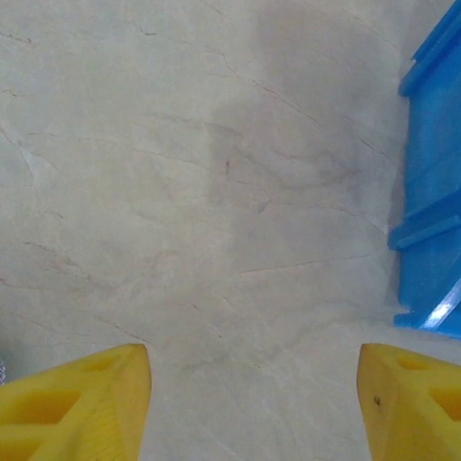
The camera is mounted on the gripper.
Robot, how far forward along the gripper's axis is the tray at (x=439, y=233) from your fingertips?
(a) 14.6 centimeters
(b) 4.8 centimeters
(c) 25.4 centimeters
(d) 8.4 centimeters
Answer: (a) 14.6 centimeters
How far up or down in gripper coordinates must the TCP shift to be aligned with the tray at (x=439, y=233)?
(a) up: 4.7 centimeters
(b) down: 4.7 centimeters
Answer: (b) down: 4.7 centimeters
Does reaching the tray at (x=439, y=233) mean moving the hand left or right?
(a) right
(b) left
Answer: (a) right
